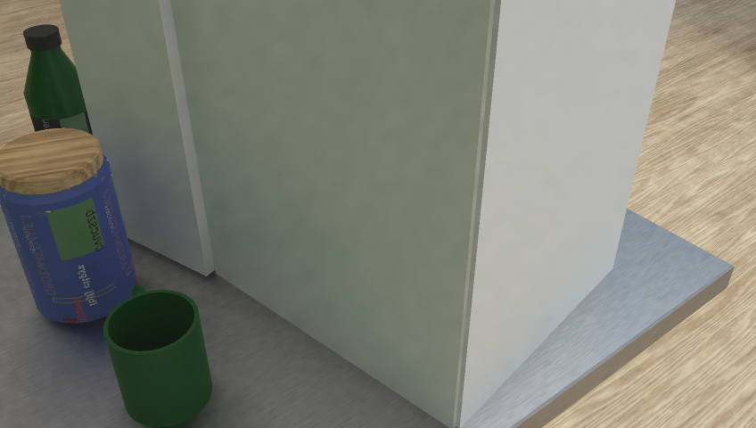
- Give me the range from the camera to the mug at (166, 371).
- 20.4 inches
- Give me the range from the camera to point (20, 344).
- 24.2 inches
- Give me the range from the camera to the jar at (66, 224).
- 22.5 inches
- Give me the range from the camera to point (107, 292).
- 24.6 inches
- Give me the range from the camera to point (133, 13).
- 21.8 inches
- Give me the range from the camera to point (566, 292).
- 24.2 inches
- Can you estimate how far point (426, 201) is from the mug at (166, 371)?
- 8.6 inches
